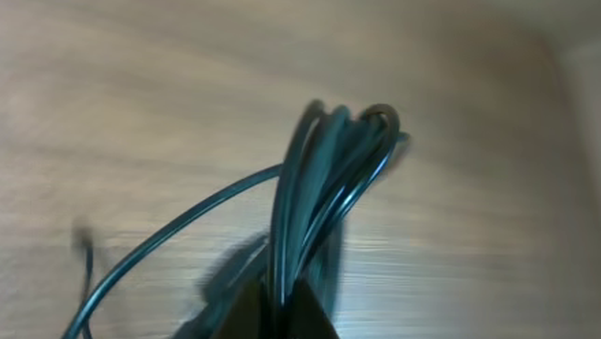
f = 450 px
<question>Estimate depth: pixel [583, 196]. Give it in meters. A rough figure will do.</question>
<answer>~0.76 m</answer>
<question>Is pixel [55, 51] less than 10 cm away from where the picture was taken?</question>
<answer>no</answer>
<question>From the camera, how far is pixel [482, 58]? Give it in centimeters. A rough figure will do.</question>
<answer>~65 cm</answer>
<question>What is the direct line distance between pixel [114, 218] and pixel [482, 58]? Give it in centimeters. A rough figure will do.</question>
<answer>~57 cm</answer>
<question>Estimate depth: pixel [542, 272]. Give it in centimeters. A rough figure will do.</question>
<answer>~61 cm</answer>
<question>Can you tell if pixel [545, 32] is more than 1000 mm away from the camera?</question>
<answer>no</answer>
